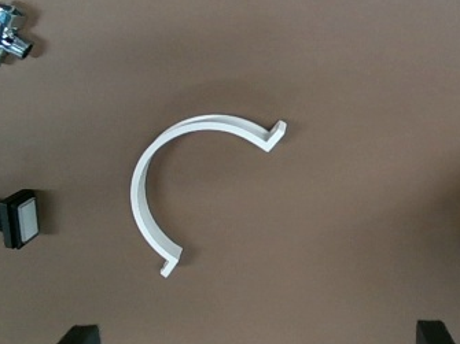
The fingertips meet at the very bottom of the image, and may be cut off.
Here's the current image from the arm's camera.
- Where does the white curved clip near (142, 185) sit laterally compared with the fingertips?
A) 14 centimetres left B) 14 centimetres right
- A)
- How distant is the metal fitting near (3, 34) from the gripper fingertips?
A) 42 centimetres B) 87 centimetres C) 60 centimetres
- A)
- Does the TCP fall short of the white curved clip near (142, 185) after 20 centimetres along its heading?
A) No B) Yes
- B)
